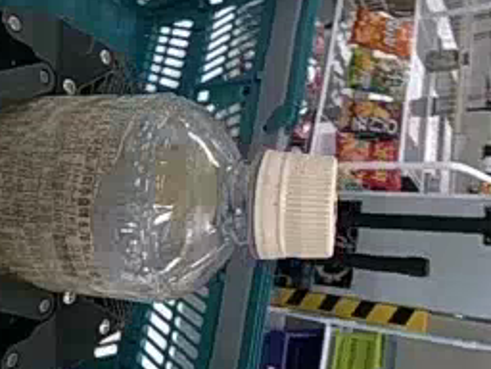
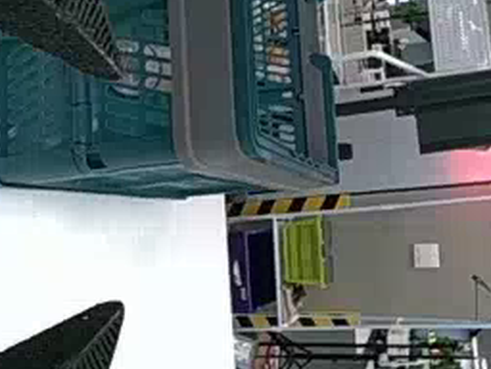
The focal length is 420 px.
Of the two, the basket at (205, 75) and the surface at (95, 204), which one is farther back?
Comparing the basket at (205, 75) with the surface at (95, 204), the object at greater depth is the surface at (95, 204).
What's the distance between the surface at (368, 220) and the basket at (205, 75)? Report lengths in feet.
The Euclidean distance from the surface at (368, 220) to the basket at (205, 75) measures 6.7 ft.
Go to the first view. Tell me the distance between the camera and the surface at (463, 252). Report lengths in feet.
The surface at (463, 252) lies at roughly 5.9 ft from the camera.
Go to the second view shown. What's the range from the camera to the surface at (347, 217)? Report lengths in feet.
Along the camera's viewing axis, the surface at (347, 217) is 7.4 ft out.
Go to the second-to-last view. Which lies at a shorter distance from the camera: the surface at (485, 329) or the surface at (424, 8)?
Out of the surface at (485, 329) and the surface at (424, 8), closest to the camera is the surface at (424, 8).
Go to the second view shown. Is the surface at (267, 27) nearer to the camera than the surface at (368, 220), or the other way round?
Out of the surface at (368, 220) and the surface at (267, 27), closest to the camera is the surface at (267, 27).
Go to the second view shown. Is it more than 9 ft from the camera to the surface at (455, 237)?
no
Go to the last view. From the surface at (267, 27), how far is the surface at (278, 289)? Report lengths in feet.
From the surface at (267, 27) to the surface at (278, 289) it is 5.1 ft.
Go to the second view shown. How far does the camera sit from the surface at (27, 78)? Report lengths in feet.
The distance between the lens and the surface at (27, 78) is 1.2 ft.
